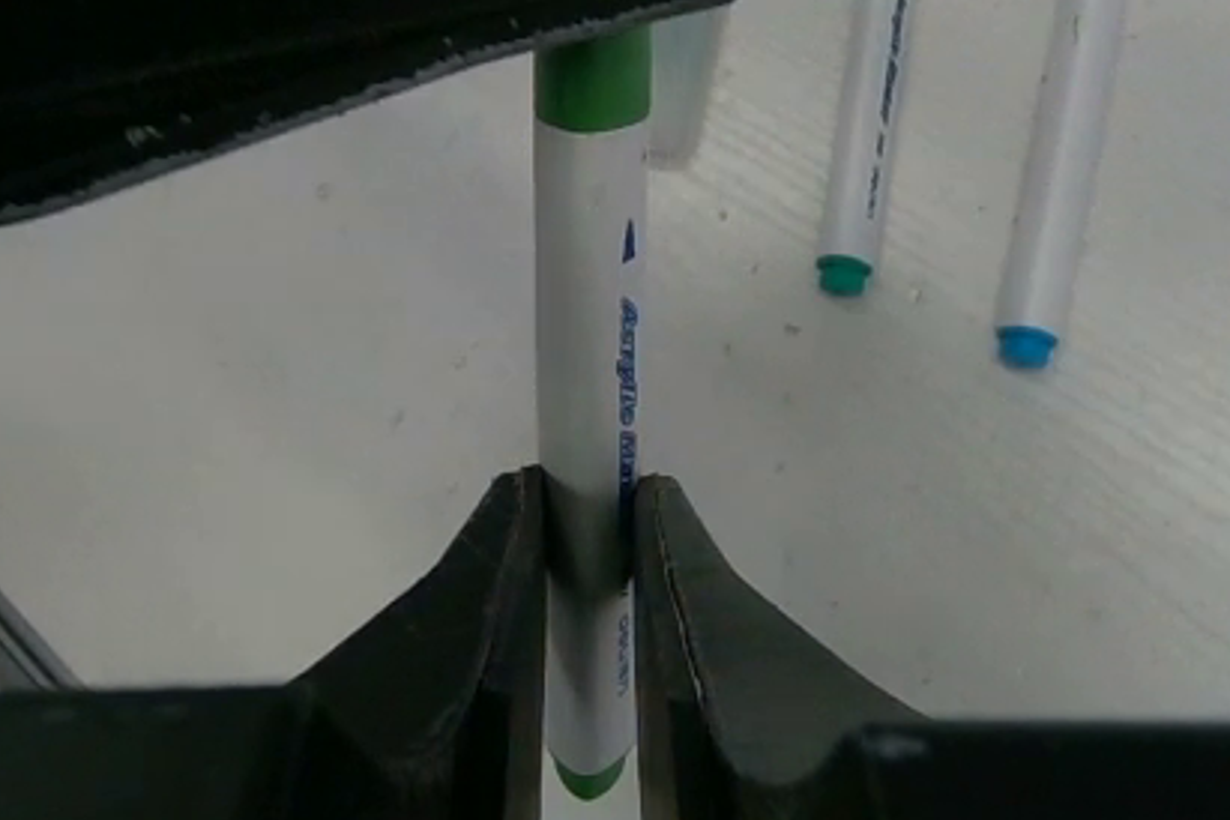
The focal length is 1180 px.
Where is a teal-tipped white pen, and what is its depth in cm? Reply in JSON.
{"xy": [591, 85], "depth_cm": 11.9}
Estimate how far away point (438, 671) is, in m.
0.086
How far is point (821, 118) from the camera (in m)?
0.282
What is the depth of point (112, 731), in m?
0.034
